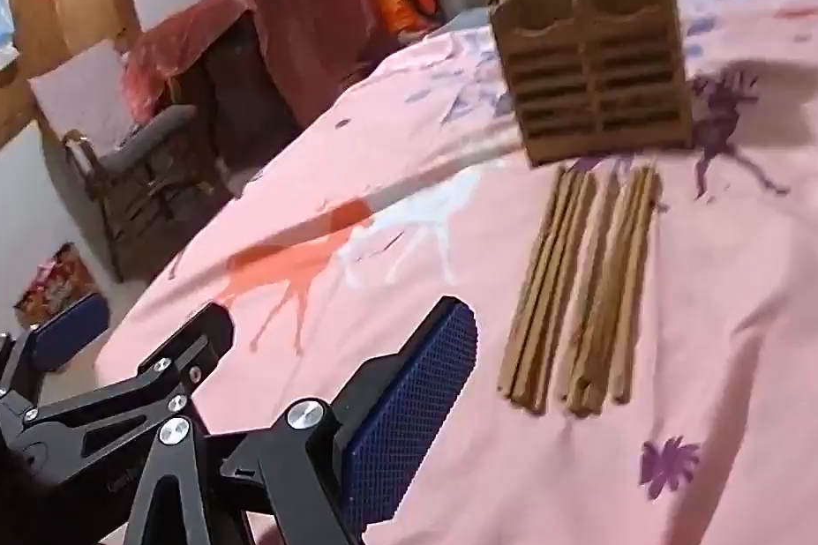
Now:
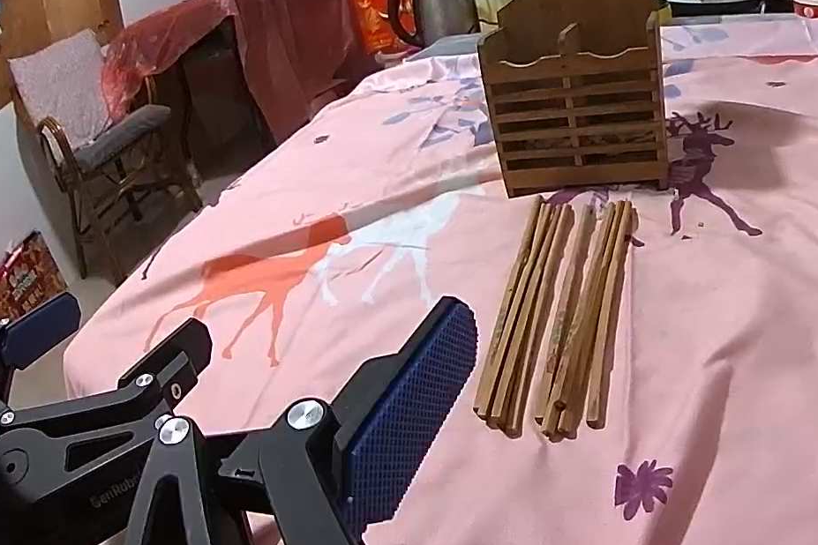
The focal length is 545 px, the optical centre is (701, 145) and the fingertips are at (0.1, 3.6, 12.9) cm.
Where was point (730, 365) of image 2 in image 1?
[759, 333]
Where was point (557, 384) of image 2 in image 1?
[581, 359]
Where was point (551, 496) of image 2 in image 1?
[575, 478]
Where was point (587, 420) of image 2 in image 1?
[612, 395]
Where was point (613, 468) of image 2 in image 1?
[638, 446]
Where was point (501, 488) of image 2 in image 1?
[525, 469]
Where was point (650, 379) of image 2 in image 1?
[677, 350]
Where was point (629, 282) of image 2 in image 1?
[654, 249]
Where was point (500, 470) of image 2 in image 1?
[524, 450]
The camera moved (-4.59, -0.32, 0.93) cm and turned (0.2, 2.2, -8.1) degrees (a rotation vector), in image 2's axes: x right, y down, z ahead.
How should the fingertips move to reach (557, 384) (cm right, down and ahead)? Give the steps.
Match in image 1: (581, 359)
Lens distortion: too large to triangulate
Estimated depth ≈ 26.4 cm
Right of the camera ≈ -7.7 cm
Down from the camera ≈ 12.8 cm
Offset = (right, down, depth) - fingertips = (-7.7, 12.8, 26.4) - (0.1, 3.6, 12.9) = (-7.8, 9.2, 13.5) cm
Is that point where the fingertips would close? no
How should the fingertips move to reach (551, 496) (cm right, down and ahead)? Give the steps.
Match in image 1: (575, 478)
Lens distortion: too large to triangulate
Estimated depth ≈ 20.3 cm
Right of the camera ≈ -6.8 cm
Down from the camera ≈ 16.0 cm
Offset = (right, down, depth) - fingertips = (-6.8, 16.0, 20.3) - (0.1, 3.6, 12.9) = (-6.9, 12.4, 7.4) cm
Is that point where the fingertips would close? no
